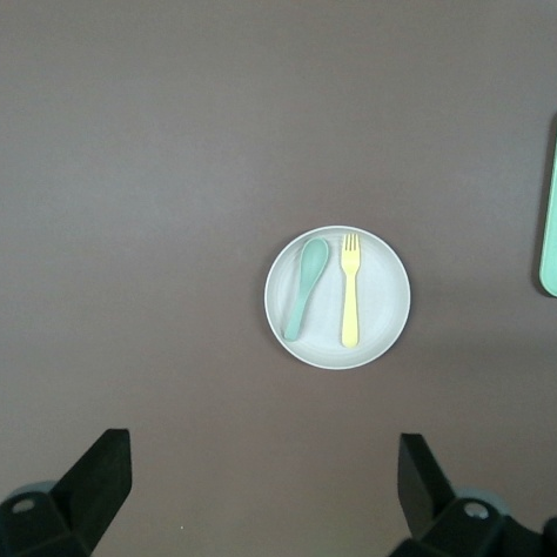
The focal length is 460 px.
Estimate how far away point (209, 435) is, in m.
0.679
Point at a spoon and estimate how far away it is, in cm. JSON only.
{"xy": [315, 253], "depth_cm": 63.8}
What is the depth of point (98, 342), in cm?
66.8
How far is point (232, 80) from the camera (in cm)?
62.0
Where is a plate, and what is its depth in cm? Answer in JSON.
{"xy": [382, 276], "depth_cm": 64.3}
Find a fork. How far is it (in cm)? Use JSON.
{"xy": [351, 249], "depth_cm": 63.7}
